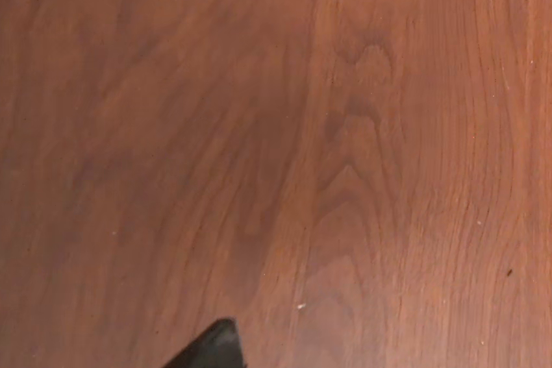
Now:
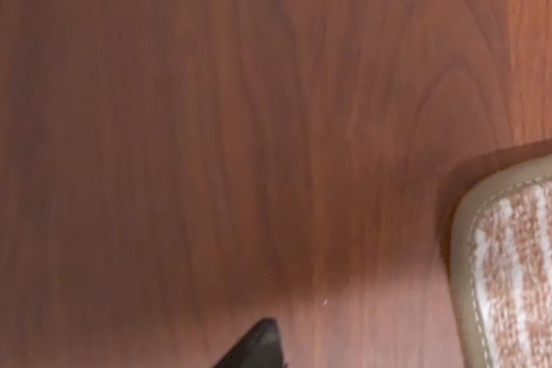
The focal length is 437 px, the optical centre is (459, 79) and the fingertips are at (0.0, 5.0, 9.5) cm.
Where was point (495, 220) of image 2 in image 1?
out of view
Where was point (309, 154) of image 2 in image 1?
out of view
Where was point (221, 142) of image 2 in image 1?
out of view
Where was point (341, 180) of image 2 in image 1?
[540, 7]
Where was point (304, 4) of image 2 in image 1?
out of view
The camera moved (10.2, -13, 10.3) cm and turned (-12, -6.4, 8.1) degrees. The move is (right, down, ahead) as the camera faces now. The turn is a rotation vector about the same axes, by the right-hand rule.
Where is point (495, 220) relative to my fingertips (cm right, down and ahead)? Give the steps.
Match in image 1: out of view, so can't triangulate
Depth by eye ≈ 14.5 cm
Right of the camera ≈ 1.2 cm
Down from the camera ≈ 4.4 cm
Offset = (right, down, depth) − fingertips = (1.2, 4.4, 14.5) − (0.0, 5.0, 9.5) = (1.2, -0.6, 5.0) cm
Between the fingers? no
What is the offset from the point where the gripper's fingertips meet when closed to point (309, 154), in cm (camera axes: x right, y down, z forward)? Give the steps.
Match in image 1: out of view, so can't triangulate
Depth by eye ≈ 13.3 cm
Right of the camera ≈ -4.6 cm
Down from the camera ≈ 2.1 cm
Offset = (right, down, depth) − fingertips = (-4.6, 2.1, 13.3) − (0.0, 5.0, 9.5) = (-4.6, -2.9, 3.8) cm
Between the fingers? no
